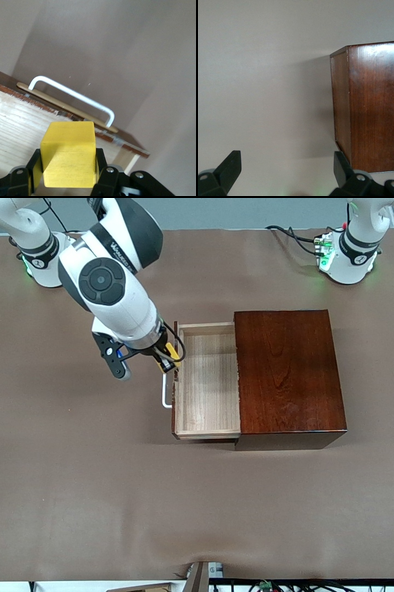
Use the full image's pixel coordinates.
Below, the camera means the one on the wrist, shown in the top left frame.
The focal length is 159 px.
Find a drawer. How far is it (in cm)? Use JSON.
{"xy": [9, 131], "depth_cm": 32.1}
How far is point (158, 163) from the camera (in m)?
0.520
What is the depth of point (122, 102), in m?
0.446
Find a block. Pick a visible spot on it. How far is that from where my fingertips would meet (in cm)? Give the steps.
Where the fingertips would meet: pixel (69, 156), depth ≈ 16.4 cm
Block: pixel (68, 153), depth ≈ 14.2 cm
Ahead = object depth - fingertip depth = 14.2 - 16.4 = -2.2 cm
Right of the fingertips ≈ 0.1 cm
Down from the fingertips ≈ -1.0 cm
Straight-line distance = sqrt(ahead^2 + right^2 + down^2) = sqrt((-2.2)^2 + 0.1^2 + (-1.0)^2) = 2.4 cm
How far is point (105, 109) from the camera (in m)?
0.294
